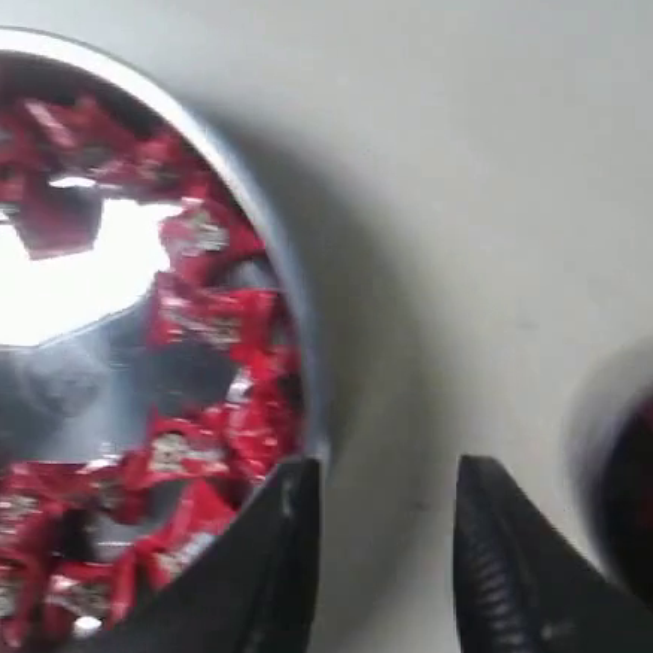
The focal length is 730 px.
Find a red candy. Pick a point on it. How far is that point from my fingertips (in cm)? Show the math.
Where the fingertips would meet: pixel (392, 508), depth ≈ 12.0 cm
Red candy: pixel (203, 516), depth ≈ 25.3 cm
Forward = object depth - fingertip depth = 25.3 - 12.0 = 13.3 cm
Right of the fingertips ≈ -6.5 cm
Down from the fingertips ≈ 3.8 cm
Distance = √(forward² + right² + down²) = √(13.3² + (-6.5)² + 3.8²) = 15.3 cm
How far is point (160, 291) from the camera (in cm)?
25.3
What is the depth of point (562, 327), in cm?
24.0
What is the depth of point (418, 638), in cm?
25.3
